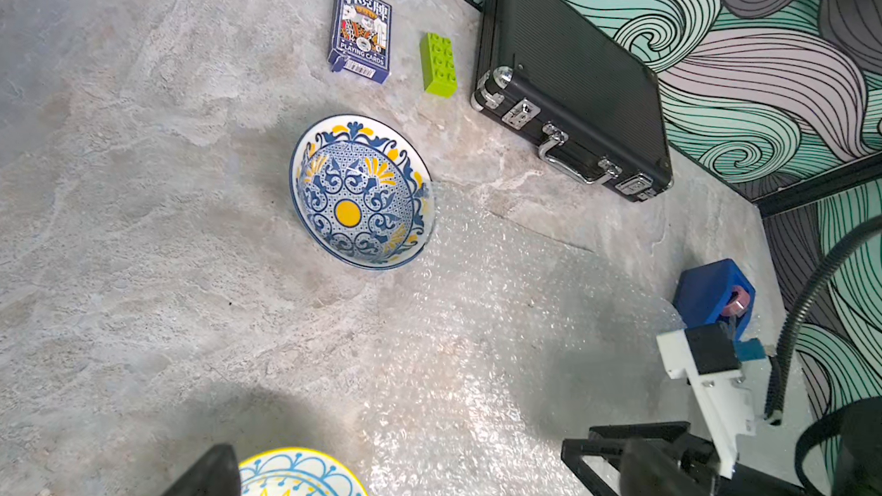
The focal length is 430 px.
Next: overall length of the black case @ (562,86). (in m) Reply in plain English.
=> The longest measurement of the black case @ (562,86) is around 0.305 m.
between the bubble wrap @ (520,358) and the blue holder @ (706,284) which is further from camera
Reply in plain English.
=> Comparing the blue holder @ (706,284) and the bubble wrap @ (520,358), the more distant object is the blue holder.
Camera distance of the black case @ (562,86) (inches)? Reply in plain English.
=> The range from the camera to the black case @ (562,86) is 19.3 in.
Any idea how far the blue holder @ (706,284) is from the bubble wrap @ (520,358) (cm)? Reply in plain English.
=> Measured point to point, the blue holder @ (706,284) and the bubble wrap @ (520,358) are 31.8 cm apart.
